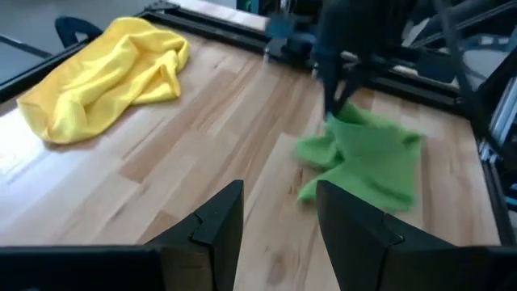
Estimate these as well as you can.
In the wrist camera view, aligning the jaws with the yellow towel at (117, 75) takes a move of 25.1 cm to the left and 2.0 cm up.
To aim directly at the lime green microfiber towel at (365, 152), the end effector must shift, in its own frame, down.
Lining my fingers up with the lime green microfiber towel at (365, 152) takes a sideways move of 14.2 cm to the right.
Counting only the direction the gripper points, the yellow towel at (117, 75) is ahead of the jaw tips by 35.3 cm.
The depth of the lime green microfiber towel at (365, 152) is 38.0 cm.
